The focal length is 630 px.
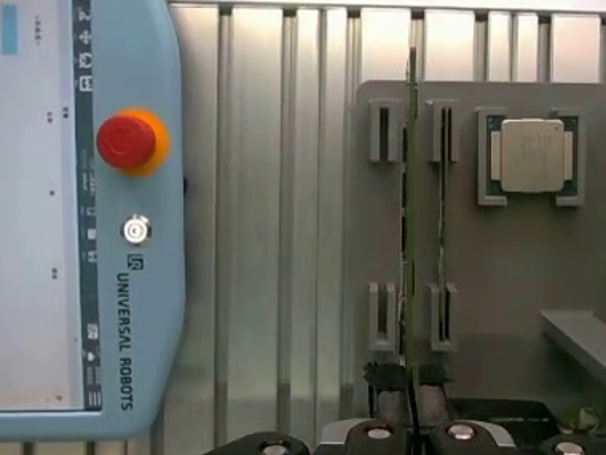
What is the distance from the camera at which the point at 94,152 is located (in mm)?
365

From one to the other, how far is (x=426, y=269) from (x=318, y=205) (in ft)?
0.256

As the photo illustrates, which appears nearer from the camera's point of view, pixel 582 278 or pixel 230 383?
pixel 582 278

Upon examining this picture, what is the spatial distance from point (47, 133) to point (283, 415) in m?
0.220

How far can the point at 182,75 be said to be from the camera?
0.394 m

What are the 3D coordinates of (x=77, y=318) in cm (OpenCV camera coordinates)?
(-12.9, 5.2, 38.3)

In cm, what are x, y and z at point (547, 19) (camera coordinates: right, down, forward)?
(15.4, -13.1, 37.4)

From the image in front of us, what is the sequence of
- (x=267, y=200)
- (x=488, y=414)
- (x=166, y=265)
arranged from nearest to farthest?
(x=488, y=414) < (x=166, y=265) < (x=267, y=200)

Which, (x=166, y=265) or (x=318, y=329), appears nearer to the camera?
(x=166, y=265)

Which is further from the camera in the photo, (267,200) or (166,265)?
(267,200)

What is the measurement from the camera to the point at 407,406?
0.431ft

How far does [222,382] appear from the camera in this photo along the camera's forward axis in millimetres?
411

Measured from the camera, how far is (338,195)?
15.47 inches

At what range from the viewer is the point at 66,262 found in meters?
0.379

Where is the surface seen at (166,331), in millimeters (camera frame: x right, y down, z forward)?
(-76, 59, 374)

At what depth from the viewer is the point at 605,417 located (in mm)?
362

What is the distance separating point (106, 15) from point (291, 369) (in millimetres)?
236

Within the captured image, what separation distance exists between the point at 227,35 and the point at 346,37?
2.97 inches

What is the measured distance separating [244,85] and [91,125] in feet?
0.300

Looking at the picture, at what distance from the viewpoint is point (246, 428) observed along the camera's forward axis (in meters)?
0.409

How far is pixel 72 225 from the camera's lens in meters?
0.376

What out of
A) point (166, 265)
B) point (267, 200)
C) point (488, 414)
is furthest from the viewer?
point (267, 200)

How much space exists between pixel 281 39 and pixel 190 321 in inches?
7.27
